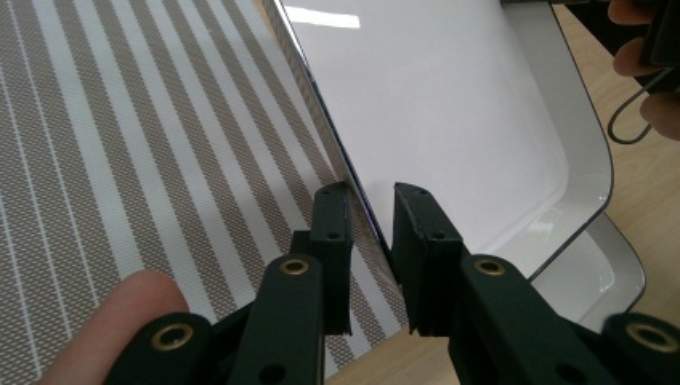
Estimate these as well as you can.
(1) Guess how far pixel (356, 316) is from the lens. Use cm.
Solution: Approximately 20.0 cm.
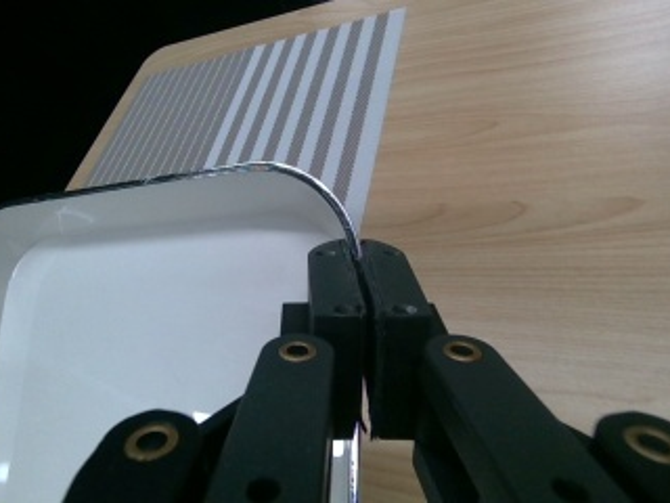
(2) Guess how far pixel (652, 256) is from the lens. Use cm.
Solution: Approximately 20.7 cm.
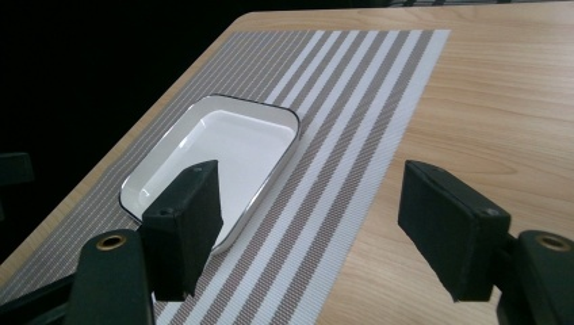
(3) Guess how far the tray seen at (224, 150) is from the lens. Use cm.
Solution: Approximately 29.3 cm.
